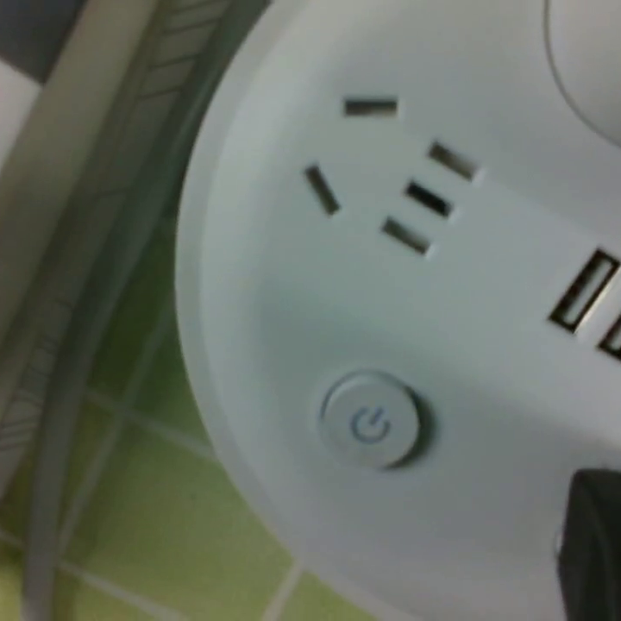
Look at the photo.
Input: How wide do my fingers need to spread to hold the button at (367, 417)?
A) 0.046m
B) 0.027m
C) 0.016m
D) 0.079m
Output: C
